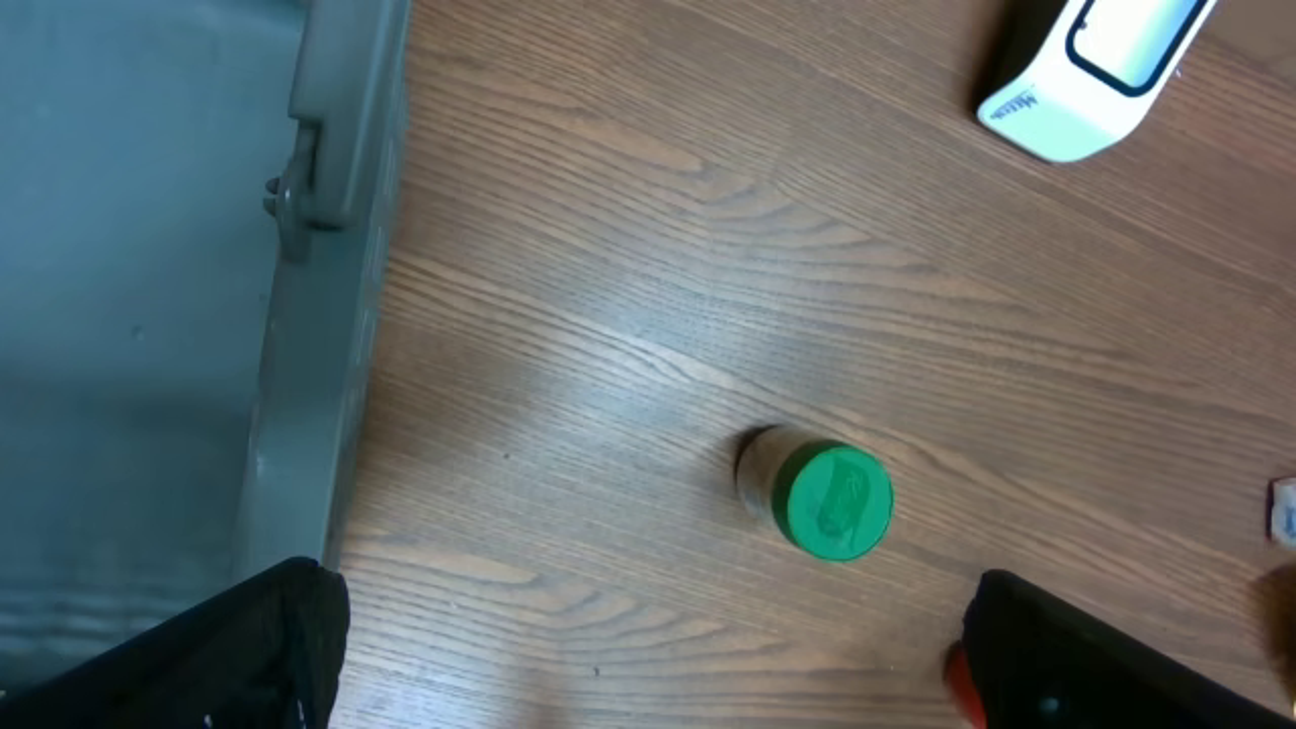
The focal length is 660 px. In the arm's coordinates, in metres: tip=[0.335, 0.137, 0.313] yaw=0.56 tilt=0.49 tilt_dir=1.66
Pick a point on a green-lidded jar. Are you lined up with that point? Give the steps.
Green-lidded jar: pixel (813, 482)
Where the gripper would land: (530, 406)
Error right in the picture ~ 0.148 m
Error up in the picture ~ -0.037 m
Picture right, in the arm's axes = (cos(yaw), sin(yaw)) = (cos(0.56), sin(0.56)) = (0.847, 0.531)
Picture up, in the arm's axes = (-sin(yaw), cos(yaw)) = (-0.531, 0.847)
Move = error right * picture right + error up * picture up = 0.148 * (0.847, 0.531) + (-0.037) * (-0.531, 0.847) = (0.145, 0.047) m
Target = tip + move = (0.335, 0.137) + (0.145, 0.047) = (0.480, 0.184) m
Distance to move = sqrt(0.145**2 + 0.047**2) = 0.152 m
Lined up (within 0.02 m)? 0.152 >= 0.02, so no
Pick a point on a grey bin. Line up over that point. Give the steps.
Grey bin: pixel (191, 304)
Where the gripper would land: (530, 406)
Error right in the picture ~ -0.185 m
Error up in the picture ~ 0.058 m
Picture right, in the arm's axes = (cos(yaw), sin(yaw)) = (cos(0.56), sin(0.56)) = (0.847, 0.531)
Picture up, in the arm's axes = (-sin(yaw), cos(yaw)) = (-0.531, 0.847)
Move = error right * picture right + error up * picture up = -0.185 * (0.847, 0.531) + 0.058 * (-0.531, 0.847) = (-0.187, -0.049) m
Target = tip + move = (0.335, 0.137) + (-0.187, -0.049) = (0.148, 0.088) m
Distance to move = sqrt((-0.187)**2 + (-0.049)**2) = 0.193 m
Lined up before moving (within 0.02 m)? 0.193 >= 0.02, so no
